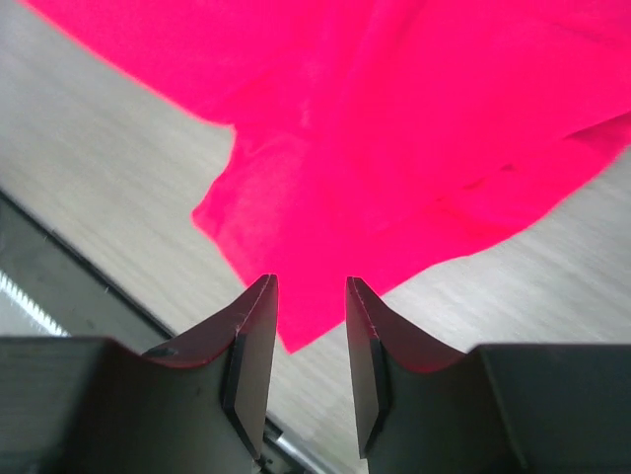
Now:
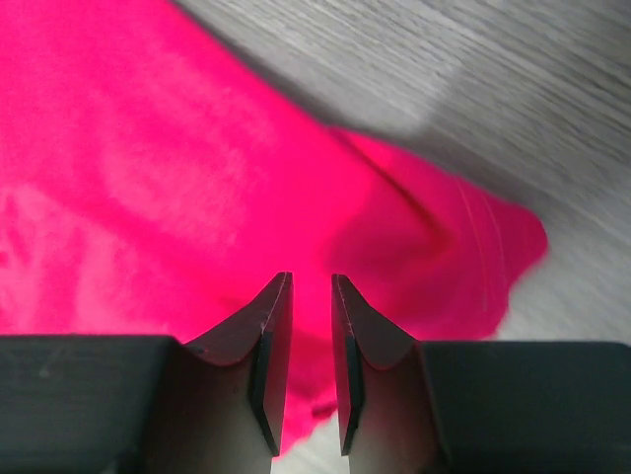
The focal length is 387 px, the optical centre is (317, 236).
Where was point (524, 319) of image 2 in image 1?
out of view
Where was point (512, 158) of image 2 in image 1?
out of view
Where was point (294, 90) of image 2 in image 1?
out of view
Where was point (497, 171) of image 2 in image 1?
out of view
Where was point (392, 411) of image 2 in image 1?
on the gripper
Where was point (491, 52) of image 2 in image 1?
out of view
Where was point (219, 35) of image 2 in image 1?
out of view
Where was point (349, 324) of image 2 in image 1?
on the gripper
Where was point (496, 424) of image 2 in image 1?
on the gripper
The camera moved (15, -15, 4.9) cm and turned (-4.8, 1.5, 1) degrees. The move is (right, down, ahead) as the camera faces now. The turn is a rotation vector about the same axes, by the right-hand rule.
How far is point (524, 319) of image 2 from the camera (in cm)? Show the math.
In image 1: out of view, so can't triangulate
Depth ≈ 15.1 cm
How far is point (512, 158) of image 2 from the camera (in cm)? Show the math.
In image 1: out of view, so can't triangulate
Depth ≈ 13.4 cm
